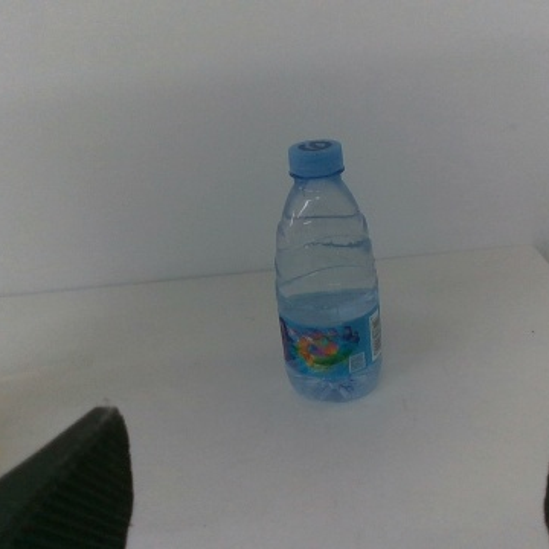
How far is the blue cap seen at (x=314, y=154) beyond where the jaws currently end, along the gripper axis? 29.2cm
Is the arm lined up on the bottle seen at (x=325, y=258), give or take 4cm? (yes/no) No
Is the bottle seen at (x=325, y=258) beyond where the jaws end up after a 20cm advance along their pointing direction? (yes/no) Yes
